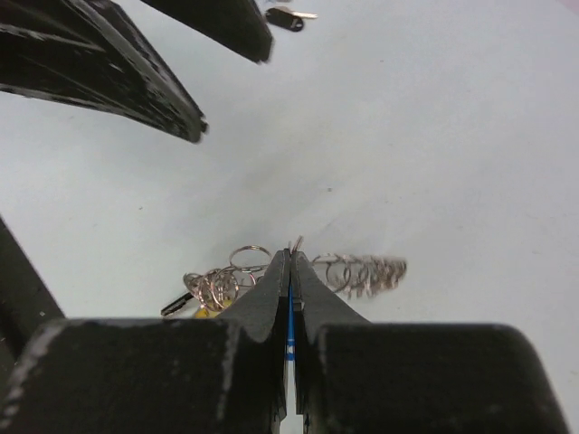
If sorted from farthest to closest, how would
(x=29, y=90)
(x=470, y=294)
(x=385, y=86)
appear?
(x=385, y=86)
(x=470, y=294)
(x=29, y=90)

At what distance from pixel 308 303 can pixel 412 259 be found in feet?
0.855

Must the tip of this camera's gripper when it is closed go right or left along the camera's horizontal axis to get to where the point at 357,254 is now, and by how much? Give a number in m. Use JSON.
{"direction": "right", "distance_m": 0.060}

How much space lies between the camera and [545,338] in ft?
1.021

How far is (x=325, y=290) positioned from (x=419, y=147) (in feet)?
1.033

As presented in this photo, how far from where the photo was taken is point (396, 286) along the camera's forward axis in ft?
1.040

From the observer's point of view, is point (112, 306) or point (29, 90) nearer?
point (29, 90)

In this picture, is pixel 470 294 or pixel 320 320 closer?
pixel 320 320

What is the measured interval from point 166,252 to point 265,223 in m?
0.090

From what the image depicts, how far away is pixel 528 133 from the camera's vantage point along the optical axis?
394 mm

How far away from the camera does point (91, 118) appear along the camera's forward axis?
1.141ft

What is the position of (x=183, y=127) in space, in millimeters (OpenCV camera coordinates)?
(-37, -31, 119)

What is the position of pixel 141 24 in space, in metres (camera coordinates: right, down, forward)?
(-0.172, -0.220, 0.395)

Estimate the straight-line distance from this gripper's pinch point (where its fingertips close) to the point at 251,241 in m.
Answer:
0.174

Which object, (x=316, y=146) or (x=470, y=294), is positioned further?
(x=316, y=146)

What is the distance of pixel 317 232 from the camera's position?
32.8 centimetres

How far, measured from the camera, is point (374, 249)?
0.328 metres

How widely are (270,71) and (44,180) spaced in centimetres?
25.0

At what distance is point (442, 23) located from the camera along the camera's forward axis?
0.445m

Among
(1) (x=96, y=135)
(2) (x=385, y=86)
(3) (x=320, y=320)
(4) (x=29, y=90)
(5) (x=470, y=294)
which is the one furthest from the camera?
(2) (x=385, y=86)

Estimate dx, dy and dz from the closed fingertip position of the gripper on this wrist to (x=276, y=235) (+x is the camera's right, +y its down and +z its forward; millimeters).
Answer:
(-15, -2, 174)

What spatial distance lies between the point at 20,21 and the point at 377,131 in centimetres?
32.3

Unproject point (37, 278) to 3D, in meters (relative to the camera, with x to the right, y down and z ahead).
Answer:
(-0.216, 0.050, 0.294)

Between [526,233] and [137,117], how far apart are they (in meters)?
0.367

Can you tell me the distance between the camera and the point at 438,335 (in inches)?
1.32

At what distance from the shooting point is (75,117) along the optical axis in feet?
1.137

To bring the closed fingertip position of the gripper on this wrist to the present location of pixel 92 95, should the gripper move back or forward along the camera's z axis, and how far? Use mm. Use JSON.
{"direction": "back", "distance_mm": 32}
